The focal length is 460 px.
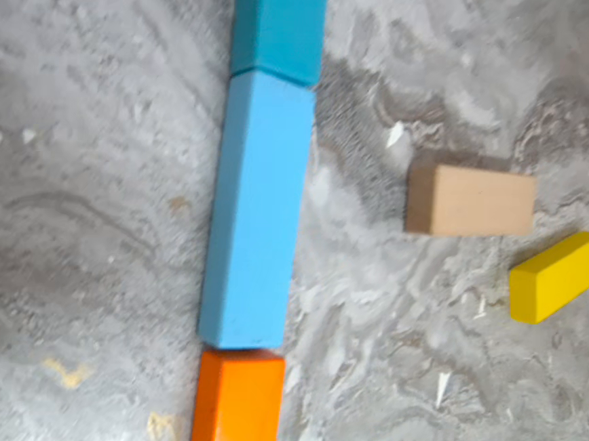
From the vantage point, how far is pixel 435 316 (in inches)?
9.98

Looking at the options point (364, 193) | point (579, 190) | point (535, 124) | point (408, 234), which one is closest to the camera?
point (364, 193)

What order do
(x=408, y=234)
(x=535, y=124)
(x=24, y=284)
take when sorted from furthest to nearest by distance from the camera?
(x=535, y=124)
(x=408, y=234)
(x=24, y=284)

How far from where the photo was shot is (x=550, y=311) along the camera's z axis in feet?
0.989

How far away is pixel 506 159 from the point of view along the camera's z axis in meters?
0.286

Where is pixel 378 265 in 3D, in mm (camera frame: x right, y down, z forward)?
(35, 20, 220)

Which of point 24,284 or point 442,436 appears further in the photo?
point 442,436

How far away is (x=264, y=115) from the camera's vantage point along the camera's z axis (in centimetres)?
15.3

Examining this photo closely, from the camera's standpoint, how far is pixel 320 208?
193 millimetres

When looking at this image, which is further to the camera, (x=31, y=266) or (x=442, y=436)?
(x=442, y=436)

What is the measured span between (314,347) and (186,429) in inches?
2.53

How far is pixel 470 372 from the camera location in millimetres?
281

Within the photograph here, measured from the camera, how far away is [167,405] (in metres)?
0.149

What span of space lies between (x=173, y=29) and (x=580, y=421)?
40.4 cm

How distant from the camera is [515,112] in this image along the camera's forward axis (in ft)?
0.946

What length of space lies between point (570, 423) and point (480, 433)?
0.414 feet

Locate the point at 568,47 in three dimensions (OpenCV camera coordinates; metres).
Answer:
(0.158, -0.095, 0.323)

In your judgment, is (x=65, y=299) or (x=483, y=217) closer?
(x=65, y=299)

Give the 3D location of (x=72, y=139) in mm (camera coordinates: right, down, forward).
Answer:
(-65, -22, 124)

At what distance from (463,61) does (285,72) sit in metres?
0.129

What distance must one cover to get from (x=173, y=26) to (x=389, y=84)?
0.106m

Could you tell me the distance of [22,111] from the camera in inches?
4.48

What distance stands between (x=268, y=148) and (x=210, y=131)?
0.068 ft
